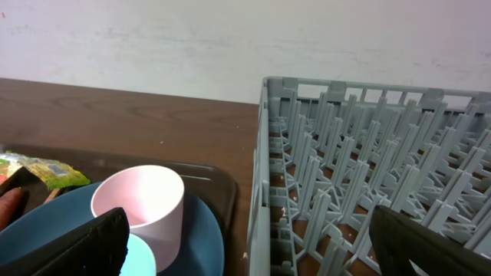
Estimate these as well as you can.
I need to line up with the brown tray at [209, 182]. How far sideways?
2.0 in to the left.

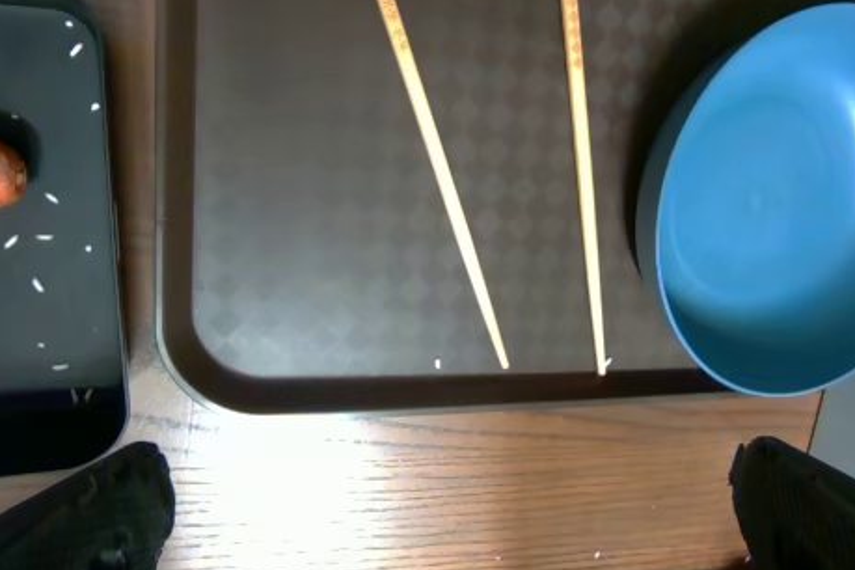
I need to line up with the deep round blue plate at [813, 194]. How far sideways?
8.6 in to the right.

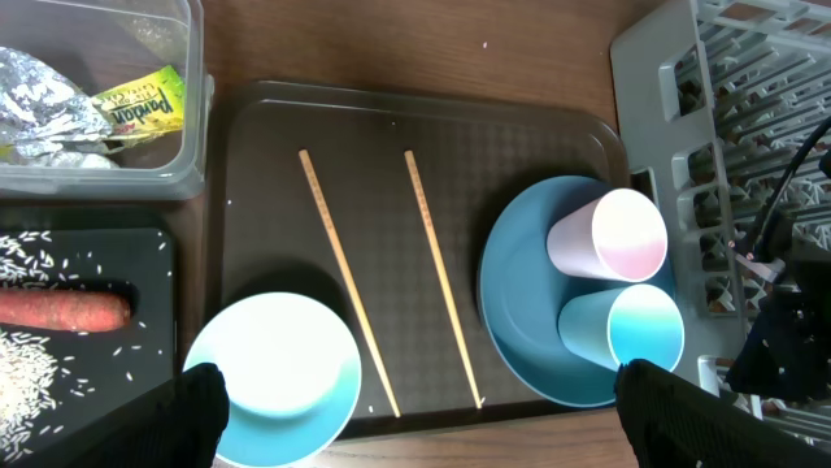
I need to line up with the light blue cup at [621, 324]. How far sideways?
7.1 in to the right.

